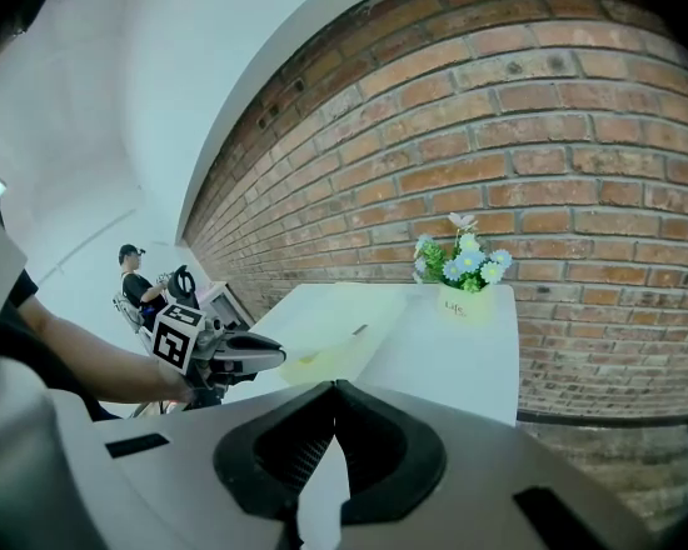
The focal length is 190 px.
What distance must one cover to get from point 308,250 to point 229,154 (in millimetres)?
559

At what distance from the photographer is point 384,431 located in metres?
0.057

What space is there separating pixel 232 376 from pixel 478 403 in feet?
1.291

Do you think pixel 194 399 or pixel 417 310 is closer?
pixel 194 399

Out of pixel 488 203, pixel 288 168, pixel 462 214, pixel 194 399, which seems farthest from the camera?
pixel 288 168

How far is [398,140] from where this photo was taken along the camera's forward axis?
371mm

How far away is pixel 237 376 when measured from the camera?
0.266 metres

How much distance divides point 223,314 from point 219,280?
2.421 ft

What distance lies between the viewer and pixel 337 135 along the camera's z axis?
0.433 meters

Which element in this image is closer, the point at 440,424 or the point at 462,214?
the point at 440,424

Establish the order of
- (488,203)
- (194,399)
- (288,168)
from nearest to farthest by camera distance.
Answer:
(194,399), (488,203), (288,168)

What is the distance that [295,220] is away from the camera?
695mm

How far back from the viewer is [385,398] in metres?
0.073

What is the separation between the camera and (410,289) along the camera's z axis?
0.538 m

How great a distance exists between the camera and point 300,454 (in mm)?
61

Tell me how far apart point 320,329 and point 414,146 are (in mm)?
518

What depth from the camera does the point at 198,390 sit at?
0.207 m

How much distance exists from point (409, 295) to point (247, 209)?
0.813 m

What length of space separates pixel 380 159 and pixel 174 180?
1107 millimetres

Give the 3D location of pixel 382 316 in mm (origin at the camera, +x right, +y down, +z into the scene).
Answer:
(101, 109, 483)

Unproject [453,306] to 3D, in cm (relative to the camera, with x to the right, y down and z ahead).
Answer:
(22.8, 6.3, 36.1)

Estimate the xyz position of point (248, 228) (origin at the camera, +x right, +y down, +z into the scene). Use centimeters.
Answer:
(-49.9, -25.3, 92.1)

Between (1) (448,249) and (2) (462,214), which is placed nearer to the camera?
(2) (462,214)
